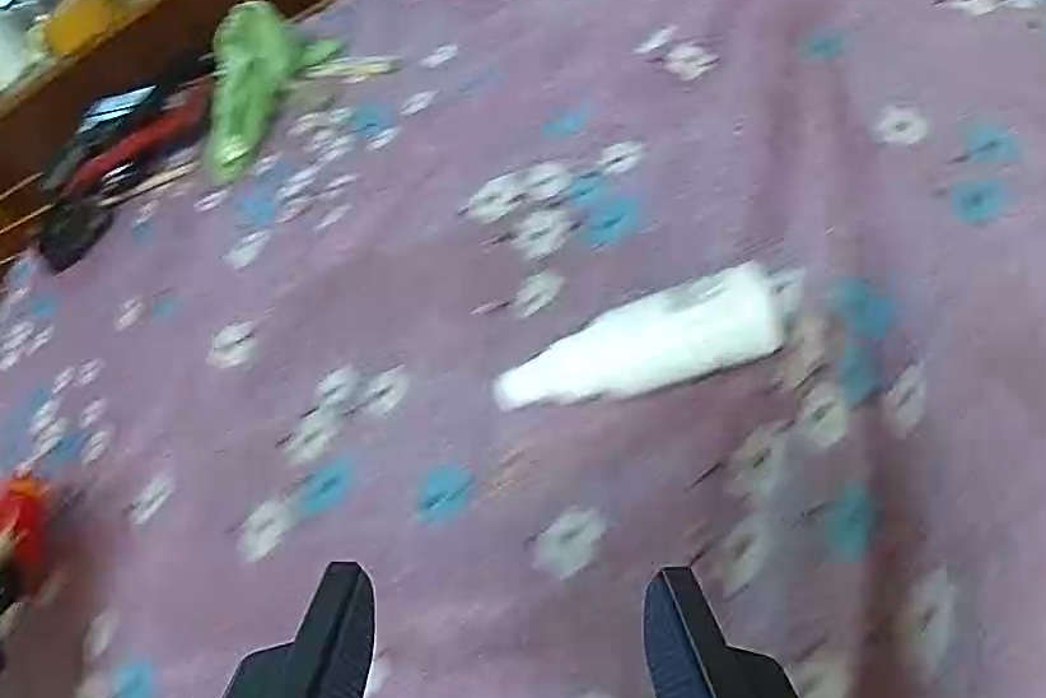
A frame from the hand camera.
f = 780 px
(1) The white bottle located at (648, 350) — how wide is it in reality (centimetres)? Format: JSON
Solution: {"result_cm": 3.0}
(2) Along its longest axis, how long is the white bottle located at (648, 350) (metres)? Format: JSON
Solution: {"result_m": 0.119}
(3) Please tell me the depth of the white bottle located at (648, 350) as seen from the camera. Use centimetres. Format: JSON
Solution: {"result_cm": 24.8}
